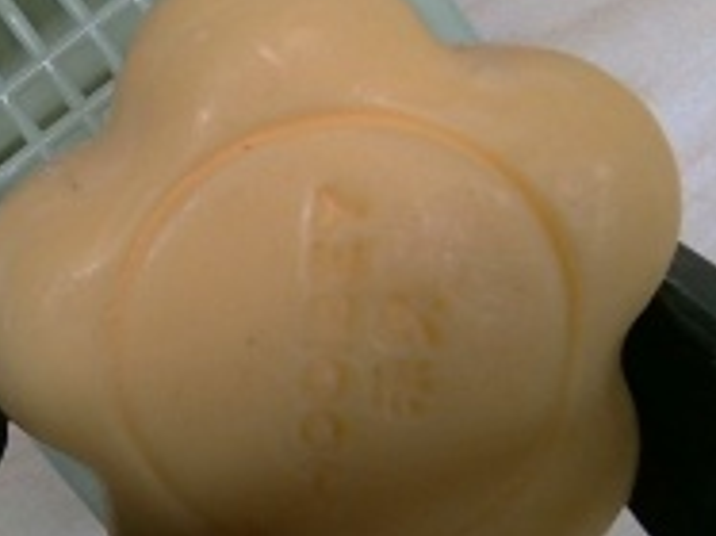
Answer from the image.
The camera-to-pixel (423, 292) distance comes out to 7.0 centimetres.
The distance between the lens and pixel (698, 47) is 15.6 centimetres.
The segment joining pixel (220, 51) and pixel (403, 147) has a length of 1.7 centimetres.
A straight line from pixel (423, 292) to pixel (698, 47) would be 10.8 centimetres long.
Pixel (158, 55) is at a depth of 7.1 centimetres.
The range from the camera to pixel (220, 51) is 6.8 centimetres.
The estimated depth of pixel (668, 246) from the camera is 8.2 centimetres.
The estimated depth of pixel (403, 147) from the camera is 6.8 centimetres.
